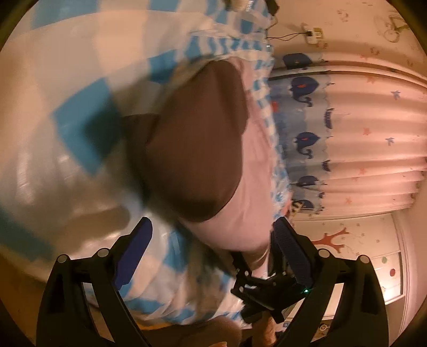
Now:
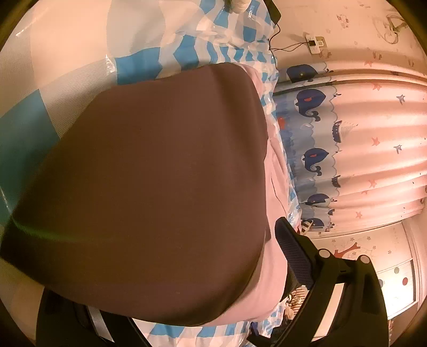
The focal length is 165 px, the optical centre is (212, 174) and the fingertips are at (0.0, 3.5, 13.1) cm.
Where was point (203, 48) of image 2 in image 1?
[205, 43]
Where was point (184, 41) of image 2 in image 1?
[191, 41]
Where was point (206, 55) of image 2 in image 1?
[208, 48]
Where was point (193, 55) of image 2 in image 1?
[197, 51]
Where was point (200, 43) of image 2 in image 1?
[203, 40]
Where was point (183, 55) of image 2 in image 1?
[191, 52]
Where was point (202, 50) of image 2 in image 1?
[205, 45]
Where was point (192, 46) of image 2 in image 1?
[197, 43]
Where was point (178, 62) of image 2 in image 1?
[187, 58]
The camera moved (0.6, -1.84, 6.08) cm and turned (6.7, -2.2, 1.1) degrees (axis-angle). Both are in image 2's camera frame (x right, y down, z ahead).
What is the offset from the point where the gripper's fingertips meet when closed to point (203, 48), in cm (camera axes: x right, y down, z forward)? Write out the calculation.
Same point in image 1: (205, 43)
Lens distortion: too large to triangulate
Estimated depth ≈ 19.7 cm
Right of the camera ≈ -1.3 cm
Down from the camera ≈ -19.2 cm
Offset = (right, down, depth) - fingertips = (-1.3, -19.2, 19.7) - (0.0, 3.5, 13.1) = (-1.3, -22.7, 6.6) cm
Between the fingers? no
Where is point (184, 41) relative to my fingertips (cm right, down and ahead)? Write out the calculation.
Same point in image 1: (191, 41)
Lens distortion: too large to triangulate
Estimated depth ≈ 14.2 cm
Right of the camera ≈ -3.2 cm
Down from the camera ≈ -15.3 cm
Offset = (right, down, depth) - fingertips = (-3.2, -15.3, 14.2) - (0.0, 3.5, 13.1) = (-3.2, -18.8, 1.1) cm
Between the fingers? no
